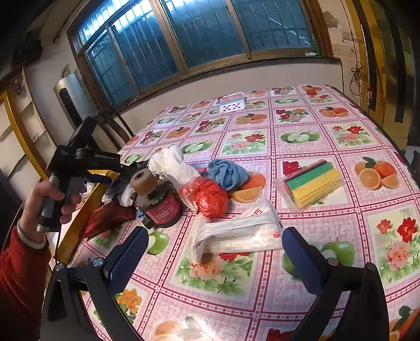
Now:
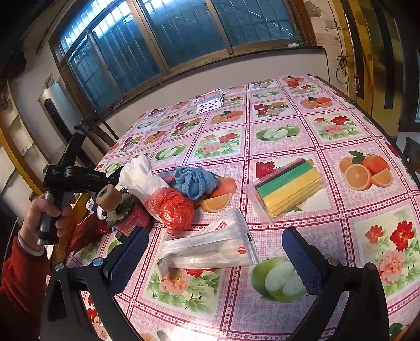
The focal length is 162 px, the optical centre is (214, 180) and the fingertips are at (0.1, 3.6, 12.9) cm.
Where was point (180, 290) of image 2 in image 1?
[213, 274]
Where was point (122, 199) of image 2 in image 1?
[157, 184]
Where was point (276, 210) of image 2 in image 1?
[303, 202]
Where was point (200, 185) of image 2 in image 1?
[234, 177]
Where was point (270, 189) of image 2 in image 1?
[297, 184]
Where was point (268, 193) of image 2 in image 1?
[295, 187]
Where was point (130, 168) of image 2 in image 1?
[161, 158]
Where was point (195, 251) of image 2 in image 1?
[234, 234]
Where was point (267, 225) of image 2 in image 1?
[295, 215]
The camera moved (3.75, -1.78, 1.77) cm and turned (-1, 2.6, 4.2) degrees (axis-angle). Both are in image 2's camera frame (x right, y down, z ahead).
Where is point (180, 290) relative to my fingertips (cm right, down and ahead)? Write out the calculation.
Match in image 1: (213, 274)
Lens distortion: too large to triangulate
Depth ≈ 15.0 cm
Right of the camera ≈ -3.8 cm
Down from the camera ≈ 12.4 cm
From the fingertips = (right, down, depth) - fingertips = (-3.8, 12.4, 15.0) - (0.1, 3.6, 12.9) = (-3.9, 8.8, 2.1) cm
Between the fingers? no
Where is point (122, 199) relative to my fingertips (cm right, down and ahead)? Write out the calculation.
Match in image 1: (157, 184)
Lens distortion: too large to triangulate
Depth ≈ 21.6 cm
Right of the camera ≈ -13.9 cm
Down from the camera ≈ 2.8 cm
From the fingertips = (right, down, depth) - fingertips = (-13.9, 2.8, 21.6) - (0.1, 3.6, 12.9) = (-14.0, -0.8, 8.7) cm
Between the fingers? no
